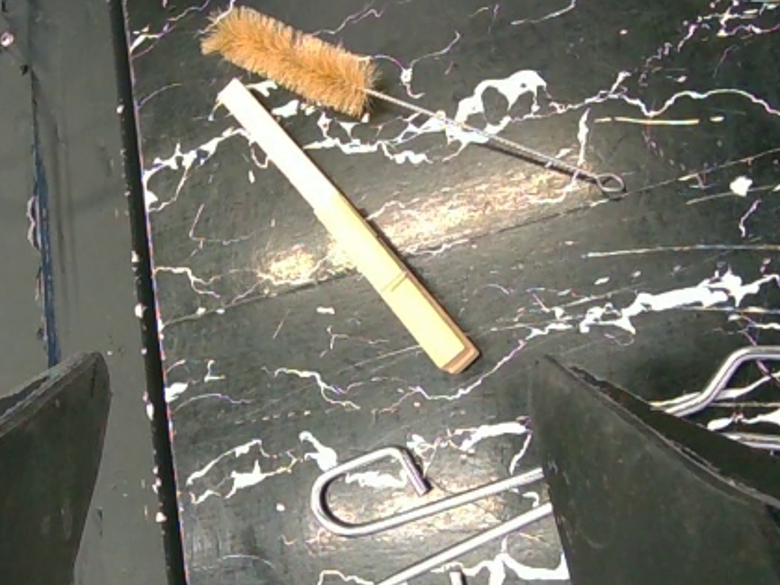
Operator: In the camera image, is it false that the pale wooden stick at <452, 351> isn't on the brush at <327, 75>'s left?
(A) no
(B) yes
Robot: (A)
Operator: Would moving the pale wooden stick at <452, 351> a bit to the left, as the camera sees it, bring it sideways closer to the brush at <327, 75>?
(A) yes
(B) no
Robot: (A)
